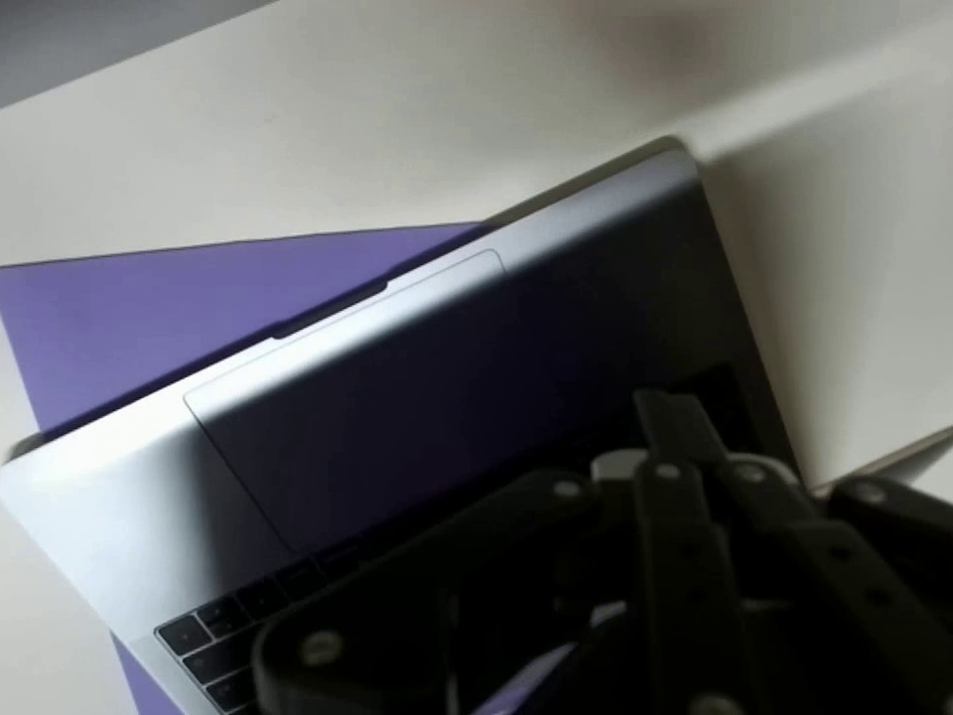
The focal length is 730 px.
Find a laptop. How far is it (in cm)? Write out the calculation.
Position in the image: (213, 500)
Edges: (85, 597), (738, 296)
Size in the image = sqrt((738 - 85)^2 + (597 - 296)^2) = 719 px
Real size: about 30.3 cm
Depth = focal length * real size / size in the image = 730 * 30.3 / 719 = 30.8 cm
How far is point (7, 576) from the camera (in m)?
0.31
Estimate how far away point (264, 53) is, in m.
0.26
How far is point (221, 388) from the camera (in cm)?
28.7
